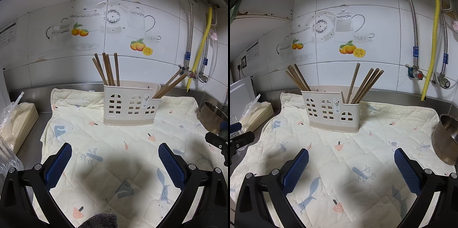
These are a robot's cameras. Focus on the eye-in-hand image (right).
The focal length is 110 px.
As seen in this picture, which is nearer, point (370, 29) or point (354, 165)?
point (354, 165)

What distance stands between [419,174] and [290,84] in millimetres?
575

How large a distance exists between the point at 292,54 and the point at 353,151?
0.481 m

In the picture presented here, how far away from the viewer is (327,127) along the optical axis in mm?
374

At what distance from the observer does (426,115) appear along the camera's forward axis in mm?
359

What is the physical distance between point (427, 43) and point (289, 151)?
62.3 cm

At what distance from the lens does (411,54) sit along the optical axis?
303 mm

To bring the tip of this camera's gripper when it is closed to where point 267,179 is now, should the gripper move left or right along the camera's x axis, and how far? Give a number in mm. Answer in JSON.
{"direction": "left", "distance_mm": 68}

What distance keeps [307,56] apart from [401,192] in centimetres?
56.2

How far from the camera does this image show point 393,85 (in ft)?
1.269

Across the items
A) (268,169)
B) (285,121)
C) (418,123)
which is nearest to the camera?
(268,169)

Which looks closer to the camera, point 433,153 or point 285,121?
point 433,153

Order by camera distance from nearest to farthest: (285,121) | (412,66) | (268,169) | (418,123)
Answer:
1. (268,169)
2. (412,66)
3. (418,123)
4. (285,121)

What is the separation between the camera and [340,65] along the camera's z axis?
39.6 centimetres

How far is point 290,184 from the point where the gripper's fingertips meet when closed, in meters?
0.083

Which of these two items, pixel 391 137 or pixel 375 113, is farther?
pixel 375 113

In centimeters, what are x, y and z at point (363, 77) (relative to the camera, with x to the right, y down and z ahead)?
(7.7, -14.4, 40.1)

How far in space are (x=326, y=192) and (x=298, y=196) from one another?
68mm

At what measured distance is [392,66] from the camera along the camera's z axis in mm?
351

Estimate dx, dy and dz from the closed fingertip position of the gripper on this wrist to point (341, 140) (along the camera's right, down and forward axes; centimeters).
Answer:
(-1.9, 3.9, 20.7)

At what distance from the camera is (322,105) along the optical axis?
33.3 cm

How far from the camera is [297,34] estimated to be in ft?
1.148

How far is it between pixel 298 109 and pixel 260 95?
0.758 ft

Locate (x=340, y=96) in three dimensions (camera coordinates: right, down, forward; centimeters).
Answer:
(-1.0, -5.0, 30.0)

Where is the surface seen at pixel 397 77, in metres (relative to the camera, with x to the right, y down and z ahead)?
(0.205, -0.144, 0.367)

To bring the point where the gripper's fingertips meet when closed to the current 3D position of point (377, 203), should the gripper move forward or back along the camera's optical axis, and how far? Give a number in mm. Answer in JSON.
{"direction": "forward", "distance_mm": 30}

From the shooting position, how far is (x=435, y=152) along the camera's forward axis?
23.7 cm
